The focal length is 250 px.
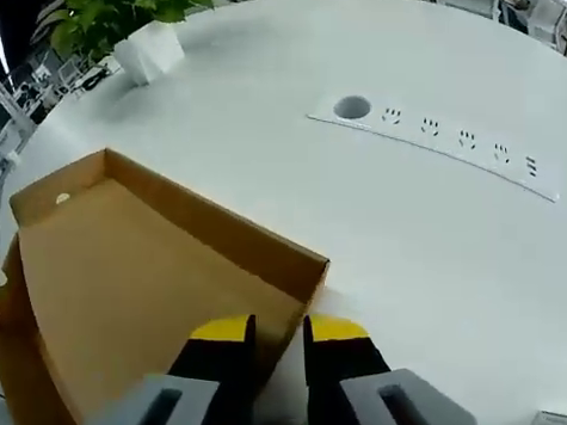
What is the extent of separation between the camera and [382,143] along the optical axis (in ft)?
0.72

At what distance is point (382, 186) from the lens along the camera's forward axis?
0.20m

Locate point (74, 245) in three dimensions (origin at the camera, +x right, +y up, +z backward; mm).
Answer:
(-202, -34, -181)

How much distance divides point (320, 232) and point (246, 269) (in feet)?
0.21

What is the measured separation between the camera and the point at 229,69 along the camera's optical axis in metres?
0.37

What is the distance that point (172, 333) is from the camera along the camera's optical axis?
141mm

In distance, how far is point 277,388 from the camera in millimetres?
139

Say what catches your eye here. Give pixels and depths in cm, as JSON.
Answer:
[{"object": "box", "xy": [134, 281], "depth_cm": 16.9}, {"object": "power strip", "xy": [432, 135], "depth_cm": 21.1}]

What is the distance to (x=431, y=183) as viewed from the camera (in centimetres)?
18.8

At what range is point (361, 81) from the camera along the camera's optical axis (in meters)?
0.27

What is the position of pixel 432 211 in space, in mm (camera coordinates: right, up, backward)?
(119, 0, -176)

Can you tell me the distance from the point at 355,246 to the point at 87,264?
0.747 feet

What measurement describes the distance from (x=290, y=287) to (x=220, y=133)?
0.674 ft

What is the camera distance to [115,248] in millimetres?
188

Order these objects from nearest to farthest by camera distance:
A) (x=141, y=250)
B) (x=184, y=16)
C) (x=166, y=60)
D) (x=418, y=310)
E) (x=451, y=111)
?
(x=418, y=310) < (x=141, y=250) < (x=451, y=111) < (x=184, y=16) < (x=166, y=60)

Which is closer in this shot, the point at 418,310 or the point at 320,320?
the point at 320,320

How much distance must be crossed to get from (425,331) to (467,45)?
468 millimetres

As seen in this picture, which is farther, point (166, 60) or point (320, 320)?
point (166, 60)
